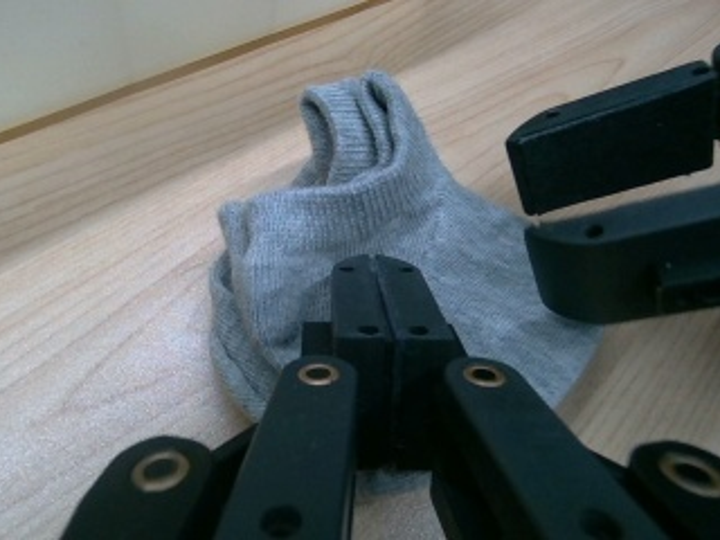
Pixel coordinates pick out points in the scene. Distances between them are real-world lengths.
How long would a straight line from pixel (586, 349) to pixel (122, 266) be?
11.6 cm.

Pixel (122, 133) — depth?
14.5 cm.

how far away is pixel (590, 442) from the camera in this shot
11.5 cm.

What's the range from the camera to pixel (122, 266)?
12.0 cm.

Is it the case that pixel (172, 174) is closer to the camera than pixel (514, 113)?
Yes.

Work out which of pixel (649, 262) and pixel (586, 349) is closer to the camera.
Pixel (649, 262).

